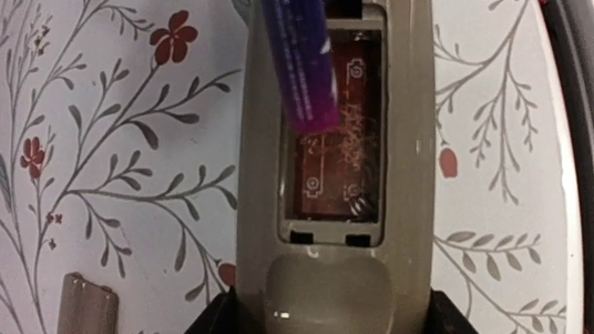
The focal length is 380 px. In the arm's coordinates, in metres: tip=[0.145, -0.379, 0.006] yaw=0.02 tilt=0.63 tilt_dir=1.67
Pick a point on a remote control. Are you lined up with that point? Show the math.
Remote control: pixel (331, 302)
Spot straight below the gripper: (329, 310)
Offset right in the image: about 0.002 m
Offset up in the image: about 0.007 m
Image right, in the arm's axes = (cos(yaw), sin(yaw)) = (cos(0.02), sin(0.02)) = (1.000, 0.020)
Image up, in the arm's axes = (-sin(yaw), cos(yaw)) = (-0.020, 1.000)
Move = offset right * image right + offset up * image up = 0.002 * (1.000, 0.020) + 0.007 * (-0.020, 1.000) = (0.002, 0.007) m
Target = tip + move = (0.145, -0.379) + (0.002, 0.007) = (0.147, -0.372) m
Length of the move = sqrt(0.002^2 + 0.007^2) = 0.007 m
Lined up (within 0.02 m)? 0.007 < 0.02, so yes
